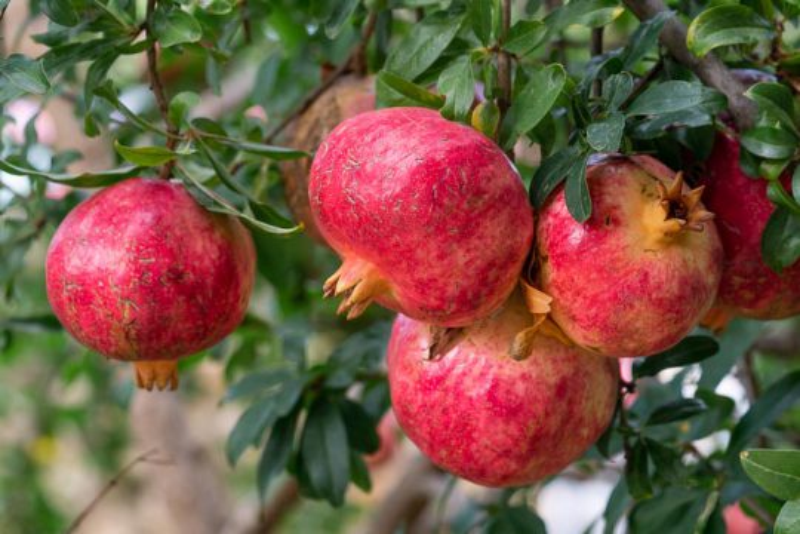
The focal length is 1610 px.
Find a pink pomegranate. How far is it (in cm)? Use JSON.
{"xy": [498, 398], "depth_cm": 60.6}
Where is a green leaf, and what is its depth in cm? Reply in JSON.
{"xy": [326, 451], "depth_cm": 79.7}
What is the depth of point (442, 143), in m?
0.578
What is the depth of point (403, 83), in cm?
62.7
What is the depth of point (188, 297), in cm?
63.1
